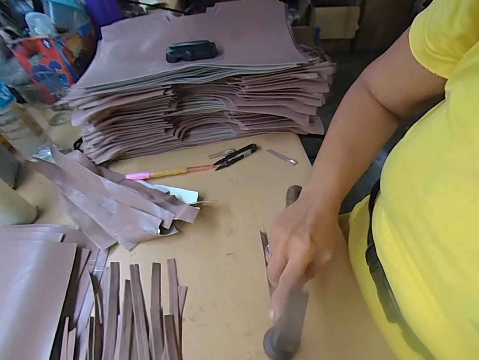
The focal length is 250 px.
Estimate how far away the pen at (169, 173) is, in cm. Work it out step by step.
Opposite edges: (126, 178), (215, 167)
Physical size across the line of sight ~ 17.0 cm
Apparent size = sqrt((215 - 126)**2 + (178 - 167)**2) = 90 px
Distance = focal length * physical size / apparent size = 250 * 17.0 / 90 = 47.2 cm
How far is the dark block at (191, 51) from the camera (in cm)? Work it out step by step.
Opposite edges: (165, 54), (217, 49)
Physical size across the line of sight ~ 11.3 cm
Apparent size = sqrt((217 - 165)**2 + (54 - 49)**2) = 52 px
Distance = focal length * physical size / apparent size = 250 * 11.3 / 52 = 54.3 cm
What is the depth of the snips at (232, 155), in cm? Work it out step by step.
Opposite edges: (215, 168), (256, 145)
Physical size across the line of sight ~ 9.6 cm
Apparent size = sqrt((256 - 215)**2 + (168 - 145)**2) = 47 px
Distance = focal length * physical size / apparent size = 250 * 9.6 / 47 = 51.1 cm
